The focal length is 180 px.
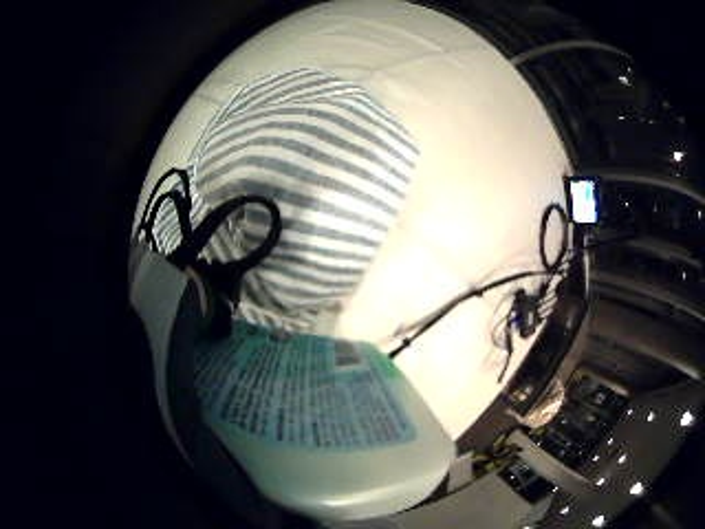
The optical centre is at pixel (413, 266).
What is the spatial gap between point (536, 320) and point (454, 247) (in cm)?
22.7

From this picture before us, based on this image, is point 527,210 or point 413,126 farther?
point 527,210

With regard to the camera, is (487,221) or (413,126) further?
(487,221)

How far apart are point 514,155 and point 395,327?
0.937ft

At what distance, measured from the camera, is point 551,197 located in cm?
26.2

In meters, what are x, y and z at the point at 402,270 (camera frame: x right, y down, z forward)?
(-0.011, 0.003, 0.178)

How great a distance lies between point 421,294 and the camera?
191 millimetres

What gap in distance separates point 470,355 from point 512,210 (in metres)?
0.23

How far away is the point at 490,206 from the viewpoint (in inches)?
8.06

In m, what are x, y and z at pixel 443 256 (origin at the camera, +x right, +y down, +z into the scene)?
(0.033, -0.011, 0.192)

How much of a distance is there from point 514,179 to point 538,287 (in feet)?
0.72

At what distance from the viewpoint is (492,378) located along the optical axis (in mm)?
318

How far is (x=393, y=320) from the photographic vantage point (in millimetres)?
184

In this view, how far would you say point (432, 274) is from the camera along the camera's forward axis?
19.1 centimetres

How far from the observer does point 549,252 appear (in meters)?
0.29

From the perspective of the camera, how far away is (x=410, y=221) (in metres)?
0.17

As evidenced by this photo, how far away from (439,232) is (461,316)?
112mm

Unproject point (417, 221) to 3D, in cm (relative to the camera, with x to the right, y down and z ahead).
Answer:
(0.4, -4.4, 17.4)

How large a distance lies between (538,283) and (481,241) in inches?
7.83

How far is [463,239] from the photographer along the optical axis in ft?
0.65
